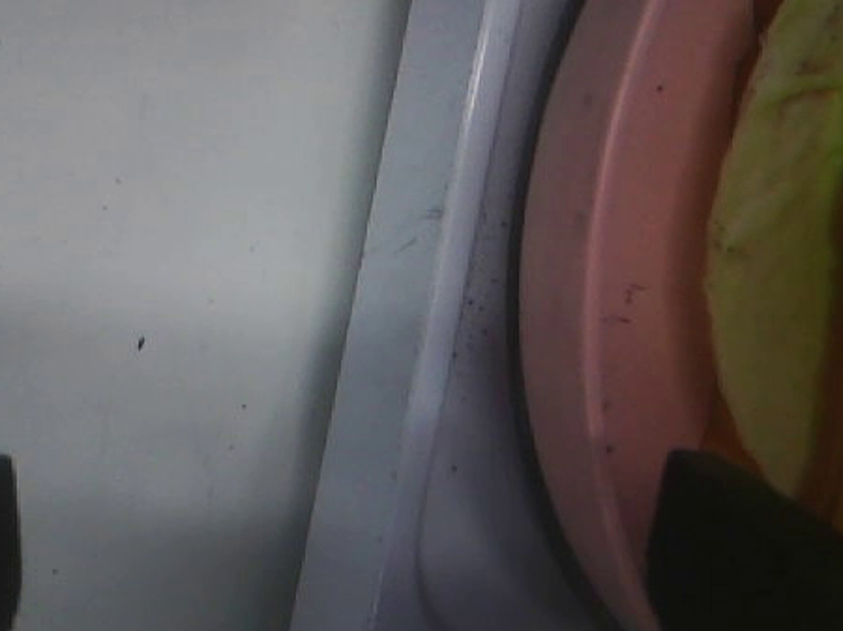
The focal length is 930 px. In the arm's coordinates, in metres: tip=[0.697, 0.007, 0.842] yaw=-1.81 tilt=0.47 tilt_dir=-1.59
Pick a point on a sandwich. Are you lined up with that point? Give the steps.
Sandwich: pixel (797, 223)
Where the gripper would land: (126, 312)
Offset right in the picture: about 0.123 m
Offset up in the picture: about 0.023 m
Picture right, in the arm's axes = (cos(yaw), sin(yaw)) = (cos(-1.81), sin(-1.81)) = (-0.237, -0.972)
Picture up, in the arm's axes = (-sin(yaw), cos(yaw)) = (0.972, -0.237)
Move = offset right * picture right + offset up * picture up = 0.123 * (-0.237, -0.972) + 0.023 * (0.972, -0.237) = (-0.007, -0.125) m
Target = tip + move = (0.697, 0.007) + (-0.007, -0.125) = (0.690, -0.118) m
Length of the move = sqrt((-0.007)^2 + (-0.125)^2) = 0.125 m
Lined up (within 0.02 m)? 0.125 >= 0.02, so no
